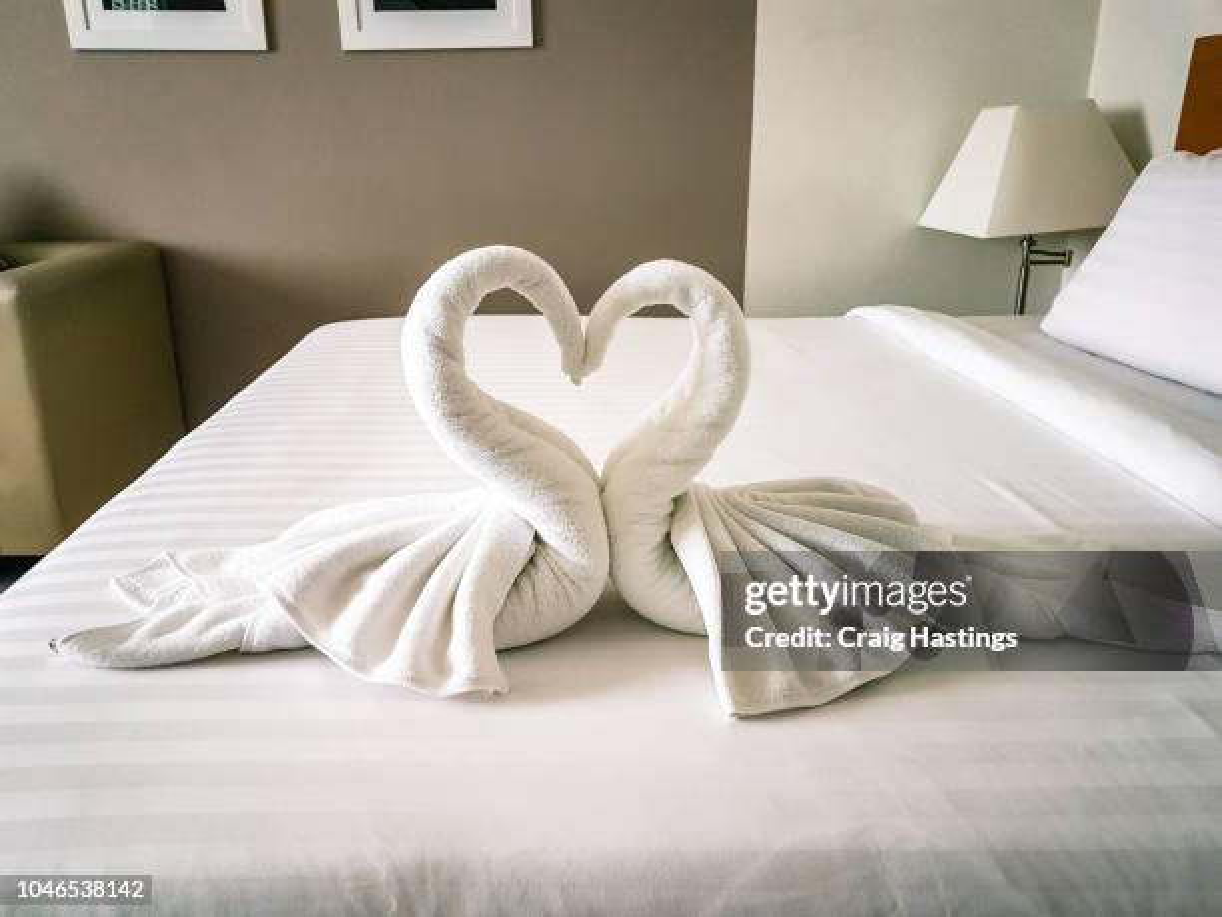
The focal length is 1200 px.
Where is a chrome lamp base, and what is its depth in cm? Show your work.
Pixel: (1037, 260)
Edges: (1015, 314), (1049, 248)
Span in the image = sqrt((1049 - 1015)^2 + (314 - 248)^2) = 74 px
True span ≈ 13.4 cm
Distance = focal length * true span / span in the image = 1200 * 13.4 / 74 = 217.3 cm
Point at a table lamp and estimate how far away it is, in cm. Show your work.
Pixel: (1033, 180)
Edges: (921, 224), (1119, 144)
Span in the image = sqrt((1119 - 921)^2 + (224 - 144)^2) = 214 px
True span ≈ 34.7 cm
Distance = focal length * true span / span in the image = 1200 * 34.7 / 214 = 194.6 cm
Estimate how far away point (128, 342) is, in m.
2.111
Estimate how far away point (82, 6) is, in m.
2.090
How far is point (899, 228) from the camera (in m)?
2.269
